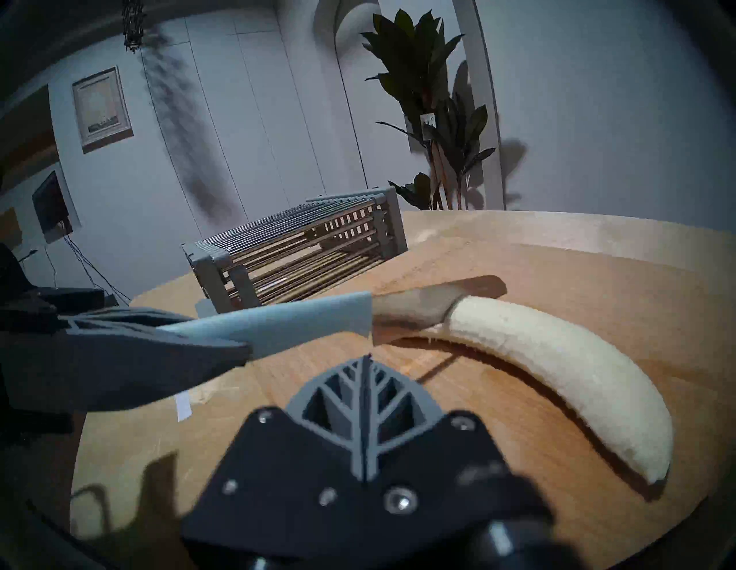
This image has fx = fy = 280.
The distance between the lens and the surface at column 200, row 90 is 6.3 feet.
The vector from the surface at column 500, row 186 to the surface at column 164, row 518 has a length of 5.8 feet.
In camera coordinates, the surface at column 500, row 186 has a depth of 4.9 feet.
As far as I can tell, the surface at column 400, row 166 is 6.7 feet from the camera.
The straight-line distance between the surface at column 200, row 90 and the surface at column 594, row 295 is 9.0 feet.
The estimated depth of the surface at column 164, row 518 from the camera is 0.4 feet.
The surface at column 435, row 50 appears at a camera distance of 4.0 feet.
